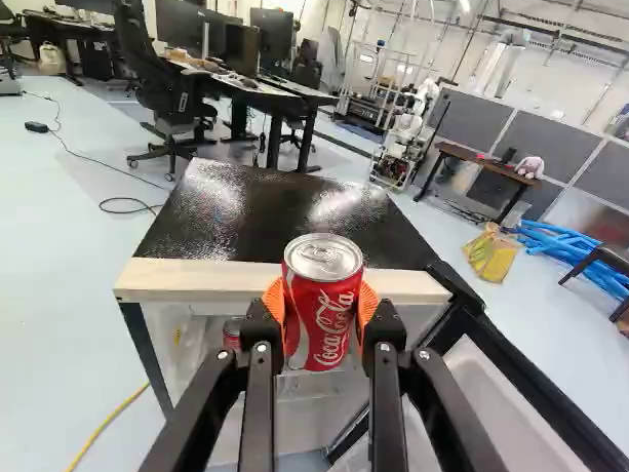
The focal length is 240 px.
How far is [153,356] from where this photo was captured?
1.099ft

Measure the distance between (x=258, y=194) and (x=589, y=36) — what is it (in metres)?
8.333

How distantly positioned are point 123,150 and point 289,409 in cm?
270.3

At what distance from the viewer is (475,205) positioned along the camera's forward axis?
3019mm

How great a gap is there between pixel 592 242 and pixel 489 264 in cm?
164.7

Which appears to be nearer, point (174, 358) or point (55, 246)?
point (174, 358)

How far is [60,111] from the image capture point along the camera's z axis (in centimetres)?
286.0

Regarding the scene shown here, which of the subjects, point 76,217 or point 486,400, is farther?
point 76,217

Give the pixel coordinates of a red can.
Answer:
(322,310)

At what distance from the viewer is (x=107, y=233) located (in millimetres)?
1432

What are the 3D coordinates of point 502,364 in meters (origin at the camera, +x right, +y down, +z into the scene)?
(0.246, 0.169, 0.302)

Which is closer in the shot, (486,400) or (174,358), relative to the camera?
(486,400)

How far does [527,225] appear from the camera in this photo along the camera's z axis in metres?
2.750

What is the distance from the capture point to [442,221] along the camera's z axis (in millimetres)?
2728

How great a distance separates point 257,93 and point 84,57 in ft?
15.967

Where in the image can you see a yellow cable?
(105, 425)

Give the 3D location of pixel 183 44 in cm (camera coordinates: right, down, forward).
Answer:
(-124.8, -181.5, 242.7)

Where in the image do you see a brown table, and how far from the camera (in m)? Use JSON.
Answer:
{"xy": [474, 160], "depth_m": 2.531}

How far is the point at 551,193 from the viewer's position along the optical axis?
8.730ft

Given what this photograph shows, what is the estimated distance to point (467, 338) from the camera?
34.0 centimetres

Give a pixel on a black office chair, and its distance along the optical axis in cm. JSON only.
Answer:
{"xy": [138, 55], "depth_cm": 168.9}
